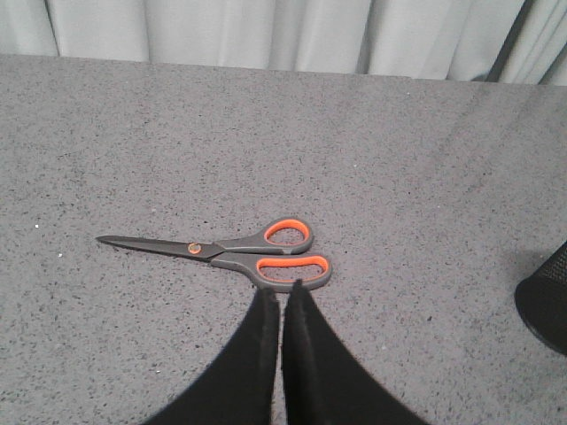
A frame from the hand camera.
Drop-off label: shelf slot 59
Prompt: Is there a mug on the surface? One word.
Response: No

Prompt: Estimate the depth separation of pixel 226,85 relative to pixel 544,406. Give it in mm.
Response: 223

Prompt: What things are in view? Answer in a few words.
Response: scissors, a black object, a speckled grey surface, a pale curtain

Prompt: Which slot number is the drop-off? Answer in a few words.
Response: slot 59

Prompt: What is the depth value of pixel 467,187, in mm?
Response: 509

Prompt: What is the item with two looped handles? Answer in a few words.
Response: a pair of scissors

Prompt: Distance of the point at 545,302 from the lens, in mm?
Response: 380

